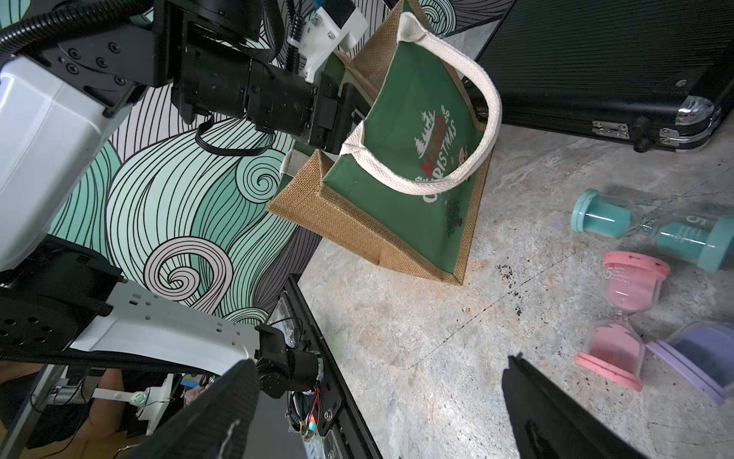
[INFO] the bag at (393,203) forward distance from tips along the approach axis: 20cm.
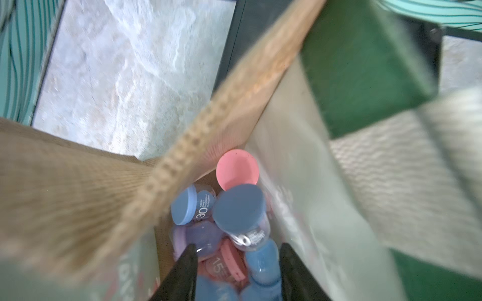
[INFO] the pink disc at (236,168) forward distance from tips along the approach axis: 8cm.
